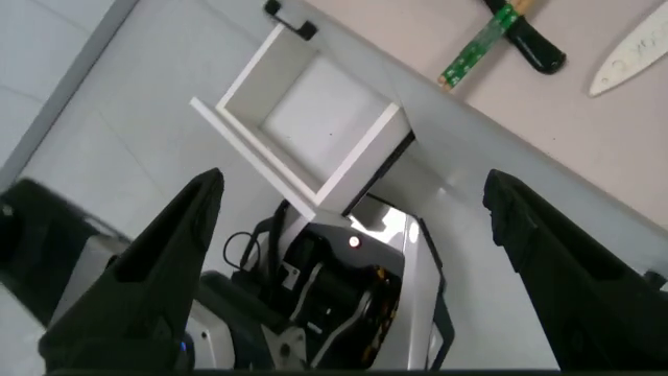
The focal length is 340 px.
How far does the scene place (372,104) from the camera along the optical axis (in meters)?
0.734

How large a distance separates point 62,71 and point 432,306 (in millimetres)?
1992

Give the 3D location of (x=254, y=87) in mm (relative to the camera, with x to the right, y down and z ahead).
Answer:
(-166, -223, 737)

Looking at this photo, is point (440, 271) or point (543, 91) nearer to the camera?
point (543, 91)

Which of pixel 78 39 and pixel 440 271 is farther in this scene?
pixel 78 39

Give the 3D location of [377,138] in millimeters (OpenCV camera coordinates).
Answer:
(83, -89, 596)

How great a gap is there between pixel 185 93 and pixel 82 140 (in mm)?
764

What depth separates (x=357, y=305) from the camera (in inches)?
34.52

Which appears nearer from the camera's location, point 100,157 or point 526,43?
point 526,43

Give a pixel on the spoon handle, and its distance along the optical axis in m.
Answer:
(532, 42), 0.247 m

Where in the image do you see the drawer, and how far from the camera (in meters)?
[312,115], 0.785 meters

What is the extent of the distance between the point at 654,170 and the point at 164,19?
1703mm

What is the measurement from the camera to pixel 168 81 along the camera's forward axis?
1453mm

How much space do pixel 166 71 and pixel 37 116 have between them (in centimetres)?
89.9

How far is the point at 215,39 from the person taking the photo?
4.340 ft

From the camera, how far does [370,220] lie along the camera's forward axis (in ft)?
2.785

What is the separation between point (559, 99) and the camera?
0.248 m

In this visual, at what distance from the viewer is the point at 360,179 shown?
671 mm

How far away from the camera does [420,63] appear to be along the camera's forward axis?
11.34 inches
